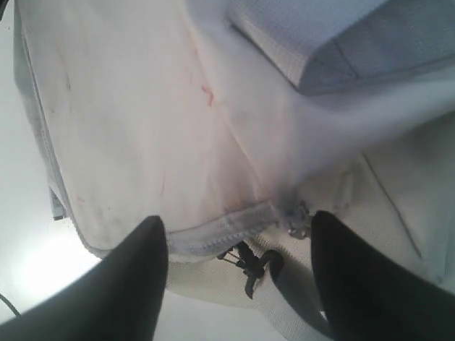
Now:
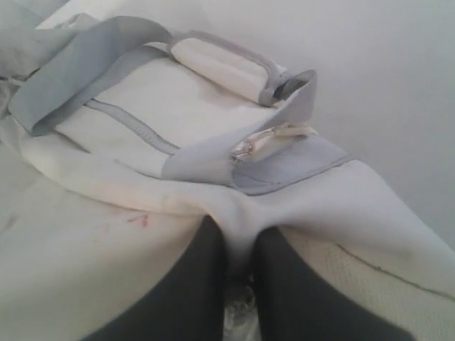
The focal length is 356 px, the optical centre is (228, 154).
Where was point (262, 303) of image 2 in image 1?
on the gripper
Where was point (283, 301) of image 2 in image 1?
on the gripper
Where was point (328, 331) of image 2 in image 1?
on the gripper
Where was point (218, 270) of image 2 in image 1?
on the gripper
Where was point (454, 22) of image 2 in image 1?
out of view
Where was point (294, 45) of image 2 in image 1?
out of view
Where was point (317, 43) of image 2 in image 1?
out of view
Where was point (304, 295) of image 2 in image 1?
on the gripper
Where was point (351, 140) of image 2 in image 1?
out of view
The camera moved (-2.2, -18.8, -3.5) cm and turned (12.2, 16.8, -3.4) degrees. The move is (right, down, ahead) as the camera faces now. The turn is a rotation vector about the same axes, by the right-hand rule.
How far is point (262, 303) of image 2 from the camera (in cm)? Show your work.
Same point in image 1: it moves with the camera, so can't triangulate
Depth by eye ≈ 9.2 cm
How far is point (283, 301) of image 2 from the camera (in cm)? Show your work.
Same point in image 1: it moves with the camera, so can't triangulate
Depth by eye ≈ 6.9 cm
